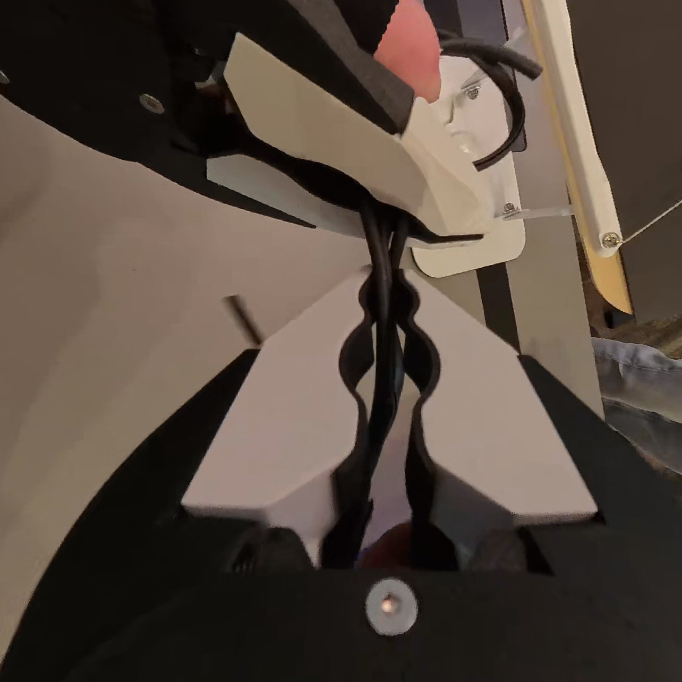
<question>How far into the scene is the grey table at pixel (x=72, y=244), counting from the camera? Give it in meters.</question>
<answer>0.309 m</answer>
<question>Which is the far one, the surface at (x=107, y=474) or the surface at (x=576, y=74)?</question>
<answer>The surface at (x=107, y=474)</answer>
<question>The surface at (x=92, y=239): how much farther than the surface at (x=346, y=6)? Give it in meters.</question>
<answer>0.215 m</answer>
<question>Could you work out the distance between the surface at (x=346, y=6) and the grey table at pixel (x=72, y=244)? Give it in meters.</question>
<answer>0.278 m</answer>
<question>From the surface at (x=107, y=474), how far is the surface at (x=213, y=497)? Give it in meters.</question>
<answer>0.300 m</answer>
